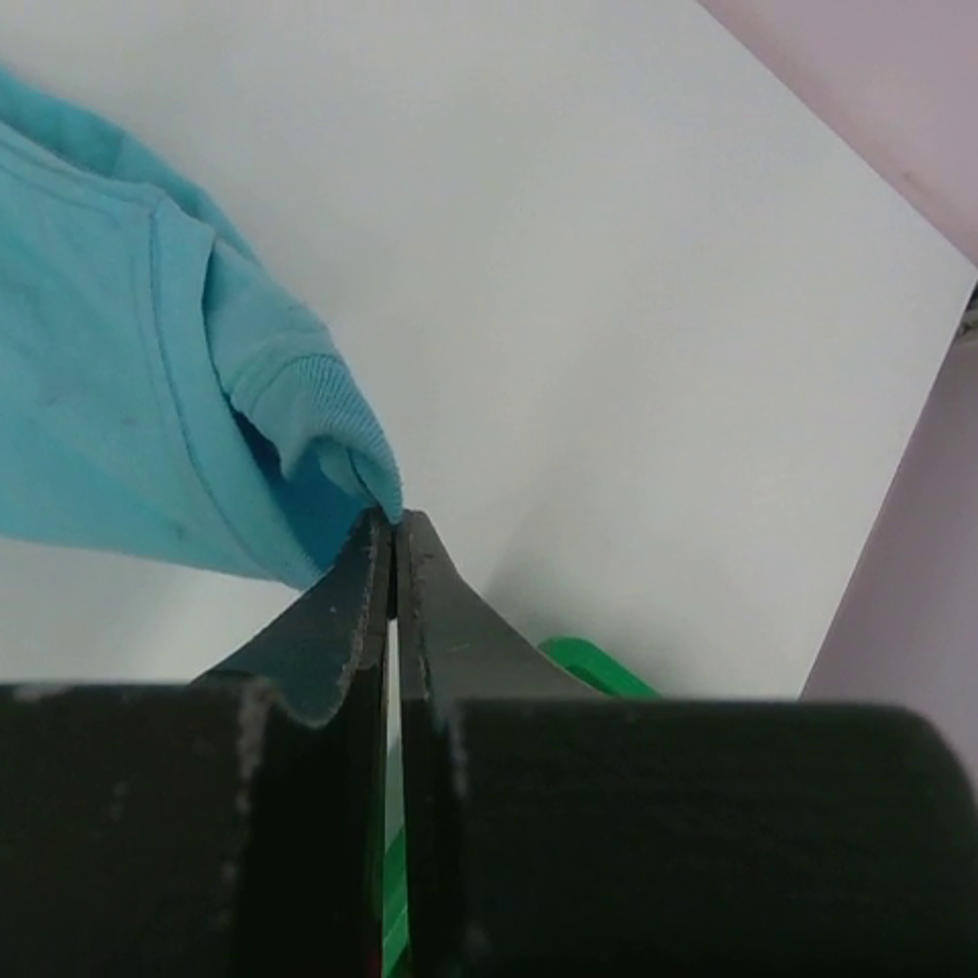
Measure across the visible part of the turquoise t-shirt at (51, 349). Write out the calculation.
Physical size ≈ 17.6 cm
Edges: (19, 537), (91, 116)
Size in the image = √((91 - 19)² + (537 - 116)²) = 427 px
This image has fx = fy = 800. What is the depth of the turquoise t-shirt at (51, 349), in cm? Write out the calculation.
Distance from the camera = focal length · physical size / size in the image = 800 · 17.6 / 427 = 33.0 cm
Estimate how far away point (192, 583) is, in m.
0.343
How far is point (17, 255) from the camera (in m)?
0.309
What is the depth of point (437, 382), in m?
0.386
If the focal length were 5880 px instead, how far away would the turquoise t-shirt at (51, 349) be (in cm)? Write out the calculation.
Distance from the camera = focal length · physical size / size in the image = 5880 · 17.6 / 427 = 242.4 cm
